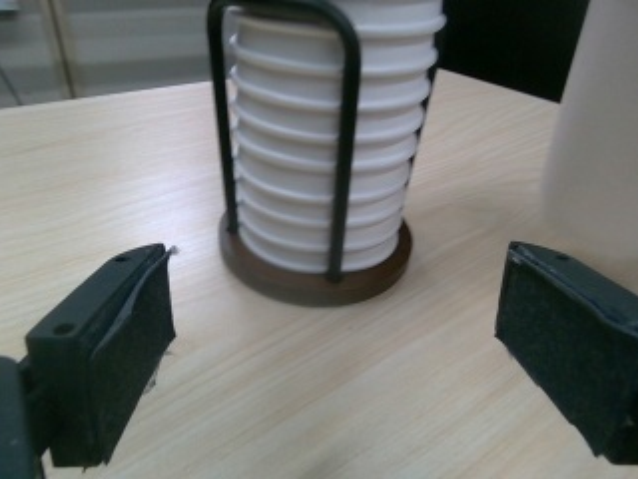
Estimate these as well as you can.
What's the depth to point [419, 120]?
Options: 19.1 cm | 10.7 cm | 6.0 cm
19.1 cm

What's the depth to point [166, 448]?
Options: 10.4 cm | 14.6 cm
14.6 cm

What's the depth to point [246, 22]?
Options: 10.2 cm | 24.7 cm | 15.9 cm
15.9 cm

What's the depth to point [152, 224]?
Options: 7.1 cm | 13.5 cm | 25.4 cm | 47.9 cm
25.4 cm

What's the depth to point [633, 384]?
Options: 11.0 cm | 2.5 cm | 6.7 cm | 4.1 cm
6.7 cm

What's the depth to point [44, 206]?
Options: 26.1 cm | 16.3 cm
26.1 cm

